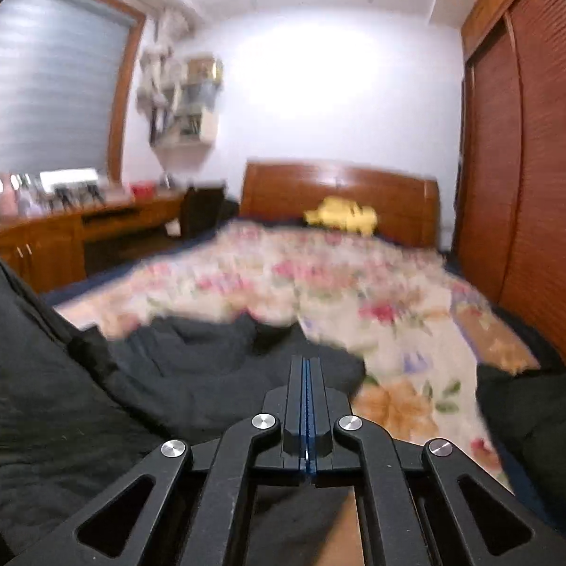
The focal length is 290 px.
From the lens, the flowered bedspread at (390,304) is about 3 feet away.
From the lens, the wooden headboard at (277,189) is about 7 feet away.
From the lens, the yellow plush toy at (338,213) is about 6 feet away.
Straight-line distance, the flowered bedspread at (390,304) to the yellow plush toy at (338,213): 4 feet.
